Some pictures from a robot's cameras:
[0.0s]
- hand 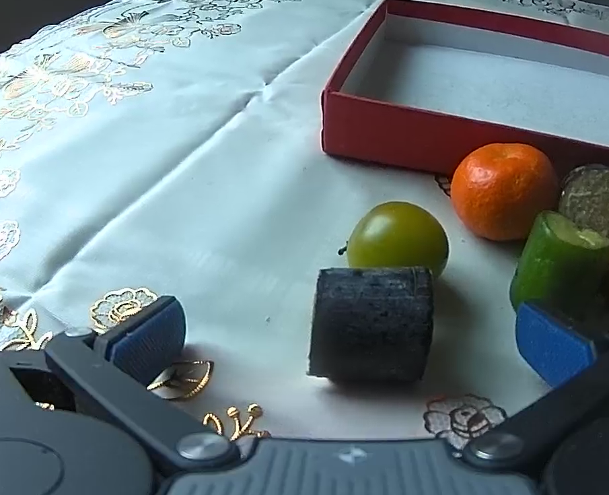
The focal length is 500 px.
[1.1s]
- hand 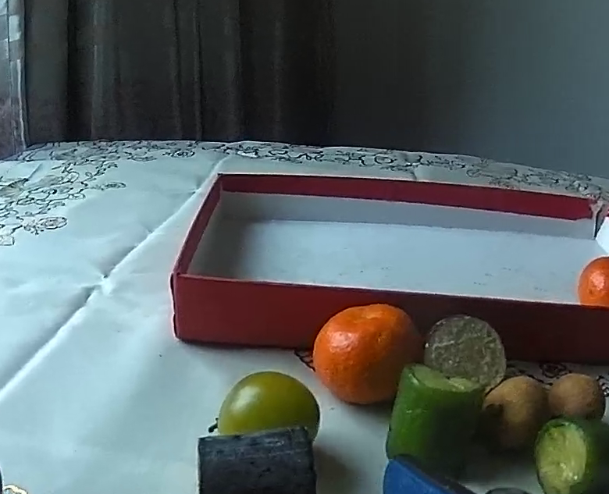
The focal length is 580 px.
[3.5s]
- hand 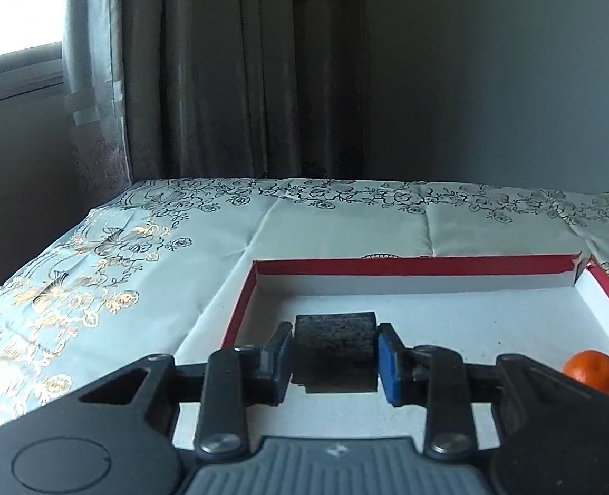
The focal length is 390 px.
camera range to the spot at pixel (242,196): 56.0 cm
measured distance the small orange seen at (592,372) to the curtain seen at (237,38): 85.0 cm
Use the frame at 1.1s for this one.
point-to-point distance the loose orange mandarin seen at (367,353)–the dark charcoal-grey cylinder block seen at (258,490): 8.8 cm
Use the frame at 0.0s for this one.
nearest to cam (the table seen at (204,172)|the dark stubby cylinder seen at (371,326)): the dark stubby cylinder
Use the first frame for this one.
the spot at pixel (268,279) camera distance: 18.7 cm
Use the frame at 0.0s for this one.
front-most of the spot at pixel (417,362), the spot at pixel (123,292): the spot at pixel (417,362)
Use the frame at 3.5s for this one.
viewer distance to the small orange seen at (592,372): 19.5 cm
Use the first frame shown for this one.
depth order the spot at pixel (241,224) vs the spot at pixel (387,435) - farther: the spot at pixel (241,224)
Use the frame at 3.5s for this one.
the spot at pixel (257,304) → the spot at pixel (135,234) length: 24.2 cm
